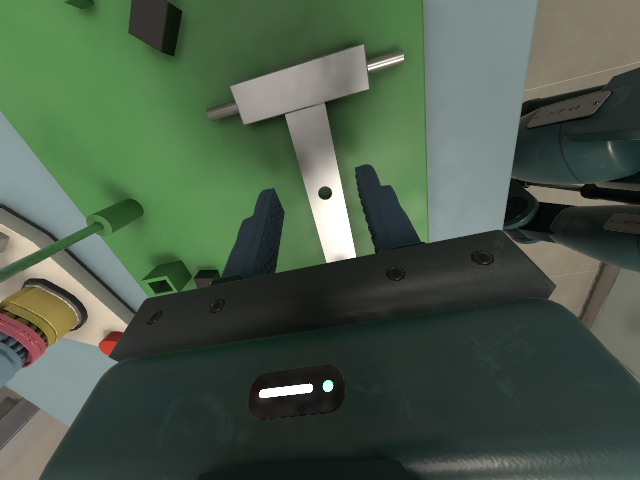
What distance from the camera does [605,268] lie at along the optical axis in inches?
48.78

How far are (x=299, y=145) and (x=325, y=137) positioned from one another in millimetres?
19

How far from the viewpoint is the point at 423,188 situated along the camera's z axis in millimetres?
189

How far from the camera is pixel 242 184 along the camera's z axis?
0.19m

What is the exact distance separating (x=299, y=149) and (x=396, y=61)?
0.262ft

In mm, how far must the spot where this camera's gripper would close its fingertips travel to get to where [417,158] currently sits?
87

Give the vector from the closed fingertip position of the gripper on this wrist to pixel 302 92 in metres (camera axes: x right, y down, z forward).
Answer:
(-0.010, -0.064, 0.001)

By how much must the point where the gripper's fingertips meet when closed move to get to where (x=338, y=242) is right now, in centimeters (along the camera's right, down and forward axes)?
(1.8, 3.3, 5.5)

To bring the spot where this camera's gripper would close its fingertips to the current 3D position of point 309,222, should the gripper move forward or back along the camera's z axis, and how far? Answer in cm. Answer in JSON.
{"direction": "forward", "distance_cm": 5.8}

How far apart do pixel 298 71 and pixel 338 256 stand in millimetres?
141

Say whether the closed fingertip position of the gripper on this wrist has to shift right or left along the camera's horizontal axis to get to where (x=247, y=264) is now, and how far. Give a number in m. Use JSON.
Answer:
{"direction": "left", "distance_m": 0.029}

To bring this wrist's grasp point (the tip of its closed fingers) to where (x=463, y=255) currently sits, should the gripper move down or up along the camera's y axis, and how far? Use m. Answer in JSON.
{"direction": "down", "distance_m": 0.035}

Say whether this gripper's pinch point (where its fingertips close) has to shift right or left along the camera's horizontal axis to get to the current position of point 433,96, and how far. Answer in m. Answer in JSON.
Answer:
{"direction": "right", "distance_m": 0.082}

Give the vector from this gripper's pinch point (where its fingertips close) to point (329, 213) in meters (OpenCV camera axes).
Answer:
(0.009, 0.010, 0.042)

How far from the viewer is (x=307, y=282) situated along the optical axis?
65mm

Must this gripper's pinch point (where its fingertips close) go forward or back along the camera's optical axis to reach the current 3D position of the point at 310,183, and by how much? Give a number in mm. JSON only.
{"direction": "forward", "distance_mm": 30}

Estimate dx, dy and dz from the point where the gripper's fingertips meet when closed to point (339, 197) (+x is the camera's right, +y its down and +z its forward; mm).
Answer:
(17, -2, 35)

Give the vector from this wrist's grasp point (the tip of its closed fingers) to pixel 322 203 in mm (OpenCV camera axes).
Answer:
(4, 2, 38)

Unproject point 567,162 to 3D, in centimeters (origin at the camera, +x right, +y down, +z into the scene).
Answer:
(31.9, -10.0, 30.1)

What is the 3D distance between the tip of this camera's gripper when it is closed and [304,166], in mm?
35
